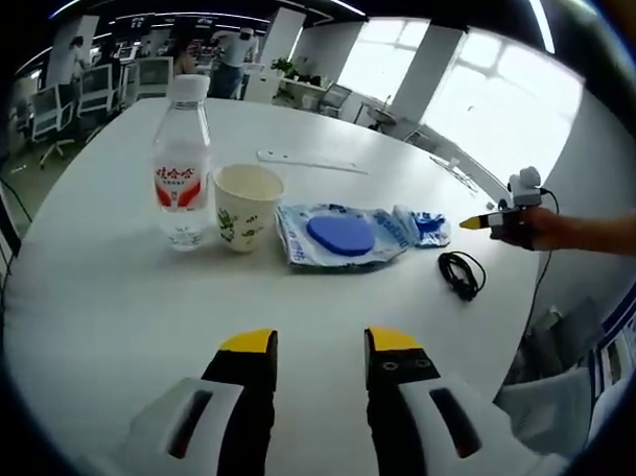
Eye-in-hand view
<question>From the camera, how far is point x=433, y=331 in centimeters? Leave out the unit.</question>
<answer>24.3</answer>
<question>point x=164, y=105 vs point x=442, y=167, which is further away</question>
<answer>point x=442, y=167</answer>
<question>Distance, point x=407, y=55 to point x=356, y=415 in centimeters? Leave out the unit.</question>
<answer>402.7</answer>
<question>If you stretched a string from point x=433, y=331 straight to point x=164, y=105, how long would it be in centimeters? Leave out the unit.</question>
<answer>94.6</answer>
<question>In this picture, how far from the camera is point x=428, y=335 in centimeters? Leave out the unit.</question>
<answer>23.6</answer>
<question>how far away is point x=346, y=380 from the camera in this shot
Give it in centimeters. Leave out the unit.</question>
<answer>17.1</answer>
<question>What's the z-distance of point x=407, y=55 from the camera in centimeters? Leave out the unit.</question>
<answer>239.0</answer>
